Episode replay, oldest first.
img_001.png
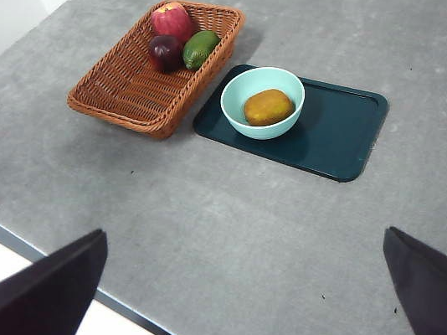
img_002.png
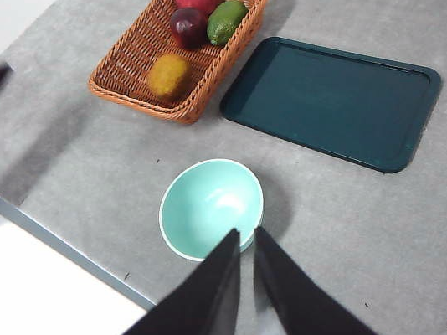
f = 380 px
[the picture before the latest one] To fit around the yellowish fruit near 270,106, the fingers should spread 69 millimetres.
